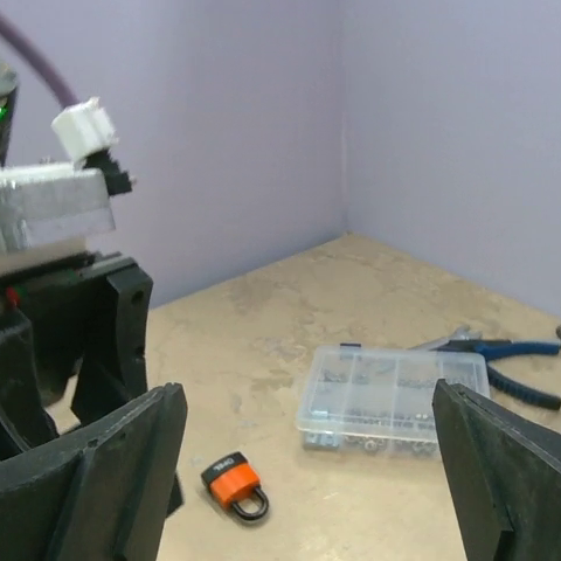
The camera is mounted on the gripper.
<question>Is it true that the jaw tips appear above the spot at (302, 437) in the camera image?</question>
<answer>Yes.</answer>
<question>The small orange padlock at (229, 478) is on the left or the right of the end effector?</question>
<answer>Left, no doubt.</answer>
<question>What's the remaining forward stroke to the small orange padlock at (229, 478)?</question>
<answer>It's 11.8 cm.</answer>
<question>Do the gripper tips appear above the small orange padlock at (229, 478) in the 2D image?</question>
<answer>Yes.</answer>
